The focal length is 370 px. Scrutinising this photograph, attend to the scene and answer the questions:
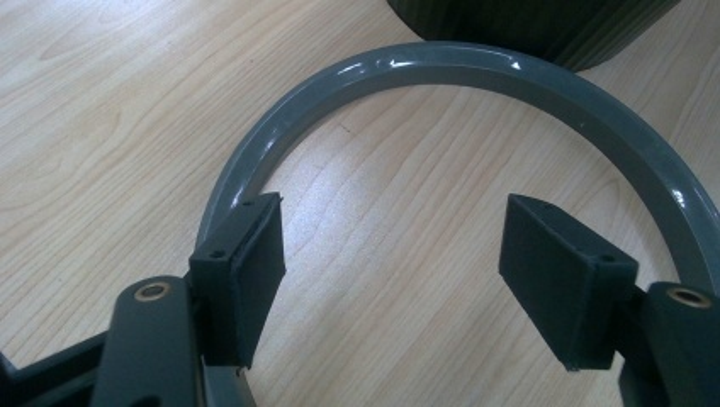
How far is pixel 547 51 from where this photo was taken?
207 mm

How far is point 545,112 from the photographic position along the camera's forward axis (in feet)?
0.72

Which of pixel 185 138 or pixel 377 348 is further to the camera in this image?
pixel 185 138

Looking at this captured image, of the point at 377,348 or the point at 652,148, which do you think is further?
the point at 652,148

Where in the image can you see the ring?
(474, 77)

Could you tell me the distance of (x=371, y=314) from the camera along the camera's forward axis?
0.17 meters

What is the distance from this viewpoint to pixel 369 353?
16.9 cm

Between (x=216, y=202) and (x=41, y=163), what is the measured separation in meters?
0.10

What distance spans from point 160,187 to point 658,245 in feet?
0.86

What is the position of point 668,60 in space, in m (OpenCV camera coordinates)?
(0.201, -0.093, 0.238)

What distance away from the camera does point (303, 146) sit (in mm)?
201

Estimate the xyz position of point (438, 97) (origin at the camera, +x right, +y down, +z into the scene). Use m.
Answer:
(0.047, -0.063, 0.217)

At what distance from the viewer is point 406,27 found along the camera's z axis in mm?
234

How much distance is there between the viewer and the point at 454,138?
0.21m

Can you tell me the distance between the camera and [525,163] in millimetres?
206

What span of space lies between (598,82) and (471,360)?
0.614ft

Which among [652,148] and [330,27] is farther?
[330,27]
